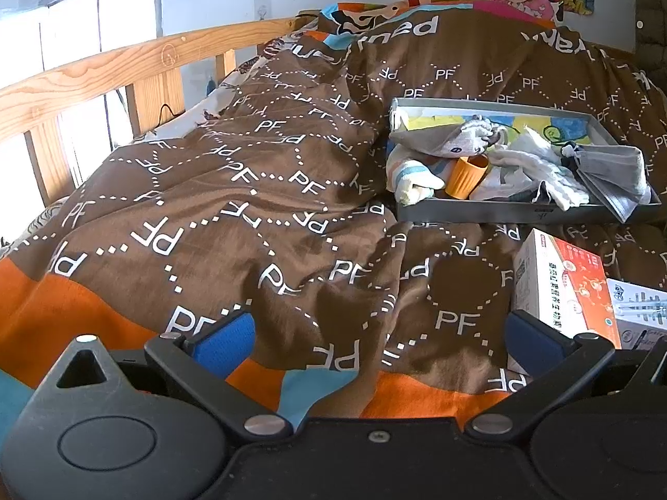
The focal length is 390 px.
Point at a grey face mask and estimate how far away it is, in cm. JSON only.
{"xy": [609, 174], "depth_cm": 38.4}
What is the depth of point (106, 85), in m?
0.386
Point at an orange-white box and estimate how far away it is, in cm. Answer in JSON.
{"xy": [567, 283], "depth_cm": 28.1}
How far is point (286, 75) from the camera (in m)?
0.638
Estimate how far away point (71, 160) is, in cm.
35.3
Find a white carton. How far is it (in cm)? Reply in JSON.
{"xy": [655, 314], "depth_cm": 26.9}
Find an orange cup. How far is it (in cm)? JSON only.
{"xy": [466, 176], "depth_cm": 39.5}
